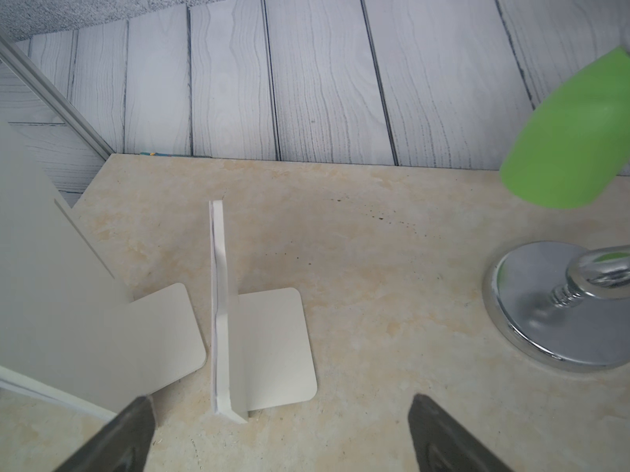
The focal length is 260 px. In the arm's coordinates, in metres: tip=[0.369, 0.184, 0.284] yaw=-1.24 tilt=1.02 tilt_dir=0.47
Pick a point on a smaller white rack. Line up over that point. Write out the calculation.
Smaller white rack: pixel (265, 347)
Spot straight below the gripper: (334, 417)
Offset right in the picture ~ -0.085 m
Offset up in the picture ~ 0.076 m
Picture right, in the arm's axes = (cos(yaw), sin(yaw)) = (cos(-1.24), sin(-1.24)) = (0.325, -0.946)
Picture up, in the arm's axes = (-sin(yaw), cos(yaw)) = (0.946, 0.325)
Move = offset right * picture right + offset up * picture up = -0.085 * (0.325, -0.946) + 0.076 * (0.946, 0.325) = (0.044, 0.105) m
Target = tip + move = (0.369, 0.184) + (0.044, 0.105) = (0.413, 0.289) m
Length of the move = sqrt(0.044**2 + 0.105**2) = 0.114 m
Lined up before the move (within 0.02 m)? 0.114 >= 0.02, so no
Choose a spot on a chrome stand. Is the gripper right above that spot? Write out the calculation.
Chrome stand: pixel (568, 306)
Spot straight below the gripper: (334, 417)
Offset right in the picture ~ 0.267 m
Offset up in the picture ~ 0.099 m
Picture right, in the arm's axes = (cos(yaw), sin(yaw)) = (cos(-1.24), sin(-1.24)) = (0.325, -0.946)
Picture up, in the arm's axes = (-sin(yaw), cos(yaw)) = (0.946, 0.325)
Move = offset right * picture right + offset up * picture up = 0.267 * (0.325, -0.946) + 0.099 * (0.946, 0.325) = (0.180, -0.220) m
Target = tip + move = (0.369, 0.184) + (0.180, -0.220) = (0.549, -0.036) m
Length of the move = sqrt(0.180**2 + (-0.220)**2) = 0.284 m
Lined up (within 0.02 m)? 0.284 >= 0.02, so no
